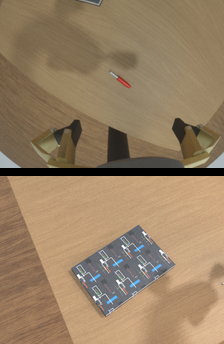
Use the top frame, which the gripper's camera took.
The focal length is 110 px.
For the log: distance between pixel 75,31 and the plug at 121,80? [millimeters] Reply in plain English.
The plug at 121,80 lies at a distance from pixel 75,31 of about 122 mm.
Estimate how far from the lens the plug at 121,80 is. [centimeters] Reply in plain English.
The depth of the plug at 121,80 is 20 cm.
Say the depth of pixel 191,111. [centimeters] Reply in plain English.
Pixel 191,111 appears at a camera distance of 23 cm.
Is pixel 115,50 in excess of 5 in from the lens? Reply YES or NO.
YES
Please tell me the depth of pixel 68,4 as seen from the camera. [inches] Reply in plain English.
Pixel 68,4 sits 6 in from the camera.
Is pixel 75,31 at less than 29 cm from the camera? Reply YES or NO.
YES
